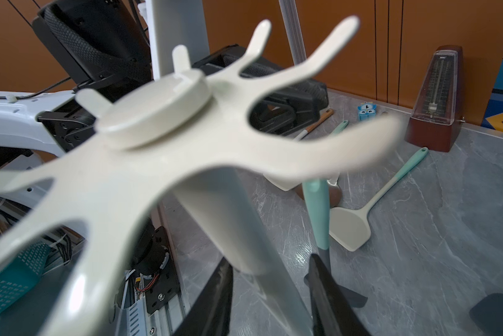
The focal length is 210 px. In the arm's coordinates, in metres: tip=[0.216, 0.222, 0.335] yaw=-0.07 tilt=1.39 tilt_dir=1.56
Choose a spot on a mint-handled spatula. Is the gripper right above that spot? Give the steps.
Mint-handled spatula: pixel (349, 223)
Where the gripper would land: below the picture
Gap right in the picture ≈ 0.062 m
Gap up in the picture ≈ 0.195 m
Picture right, in the arm's axes = (cos(yaw), sin(yaw)) = (cos(-0.07), sin(-0.07)) = (0.998, -0.070)
Picture up, in the arm's axes = (-sin(yaw), cos(yaw)) = (0.070, 0.998)
Move = gap right * picture right + gap up * picture up = 0.062 * (0.998, -0.070) + 0.195 * (0.070, 0.998) = (0.076, 0.190) m
Target = tip + move = (0.216, 0.222) + (0.076, 0.190) = (0.292, 0.412) m
Distance to move = sqrt(0.076^2 + 0.190^2) = 0.205 m
Lined up (within 0.02 m)? 0.205 >= 0.02, so no
